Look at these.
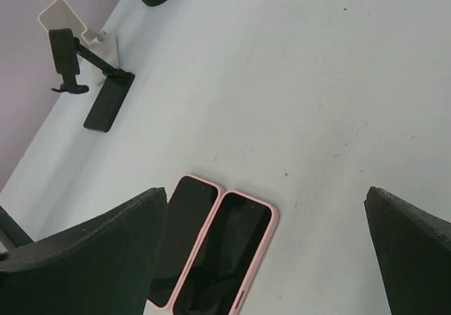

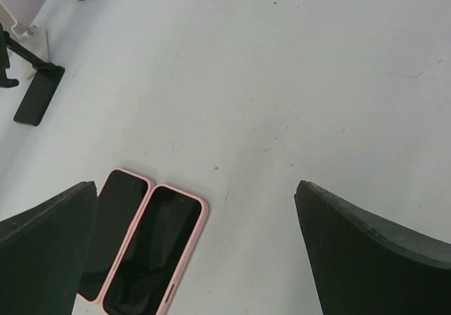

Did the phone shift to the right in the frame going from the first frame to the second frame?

no

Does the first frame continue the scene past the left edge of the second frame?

yes

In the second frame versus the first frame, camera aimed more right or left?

right

